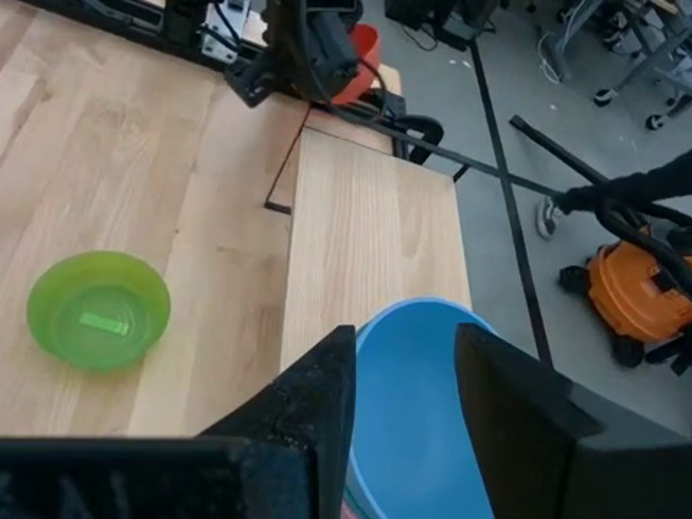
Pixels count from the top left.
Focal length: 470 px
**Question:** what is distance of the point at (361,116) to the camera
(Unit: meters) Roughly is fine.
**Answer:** Estimated at 0.79 m.

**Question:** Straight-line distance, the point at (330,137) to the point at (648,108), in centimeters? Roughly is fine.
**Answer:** That's roughly 414 cm.

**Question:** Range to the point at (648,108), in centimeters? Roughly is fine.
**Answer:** Depth: 369 cm.

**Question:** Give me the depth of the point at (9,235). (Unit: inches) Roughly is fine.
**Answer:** Somewhere near 19 in.

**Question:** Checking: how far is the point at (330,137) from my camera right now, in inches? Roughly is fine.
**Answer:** Roughly 21 in.

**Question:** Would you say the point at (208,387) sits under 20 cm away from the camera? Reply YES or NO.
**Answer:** NO

